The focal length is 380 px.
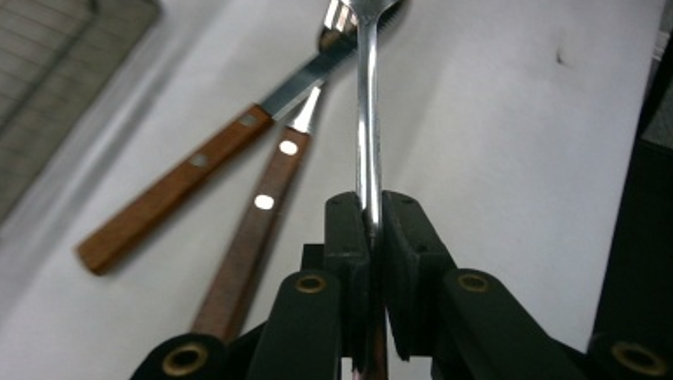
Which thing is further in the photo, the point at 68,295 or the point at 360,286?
the point at 68,295

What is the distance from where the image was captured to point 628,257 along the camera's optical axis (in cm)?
18.1

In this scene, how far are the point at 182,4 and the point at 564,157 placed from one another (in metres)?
0.211

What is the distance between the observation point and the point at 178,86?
187mm

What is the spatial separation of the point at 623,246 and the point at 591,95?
7.8cm

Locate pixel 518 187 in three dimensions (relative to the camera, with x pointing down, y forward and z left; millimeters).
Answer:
(-1, 176, -85)

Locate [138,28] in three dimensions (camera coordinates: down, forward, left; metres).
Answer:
(-0.080, 0.187, 0.098)

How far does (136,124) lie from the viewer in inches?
7.09

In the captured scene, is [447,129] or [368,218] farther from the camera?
[447,129]

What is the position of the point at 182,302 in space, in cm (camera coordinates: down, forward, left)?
(4.7, 15.5, 6.4)

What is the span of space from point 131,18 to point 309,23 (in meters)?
0.086

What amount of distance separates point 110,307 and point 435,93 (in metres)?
0.176

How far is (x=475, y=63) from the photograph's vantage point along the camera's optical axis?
197mm

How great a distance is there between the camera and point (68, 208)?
0.545 ft

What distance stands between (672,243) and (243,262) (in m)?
0.219

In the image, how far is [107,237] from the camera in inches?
6.01

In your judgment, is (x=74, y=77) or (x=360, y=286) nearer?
(x=360, y=286)

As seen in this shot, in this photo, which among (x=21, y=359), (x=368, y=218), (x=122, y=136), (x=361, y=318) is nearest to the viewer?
(x=361, y=318)

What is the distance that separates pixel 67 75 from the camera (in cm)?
16.0

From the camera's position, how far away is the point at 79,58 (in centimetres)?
16.2

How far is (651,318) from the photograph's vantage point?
0.162 meters

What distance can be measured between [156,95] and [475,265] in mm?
170

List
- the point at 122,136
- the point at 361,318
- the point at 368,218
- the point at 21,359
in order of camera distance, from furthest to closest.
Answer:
1. the point at 122,136
2. the point at 21,359
3. the point at 368,218
4. the point at 361,318
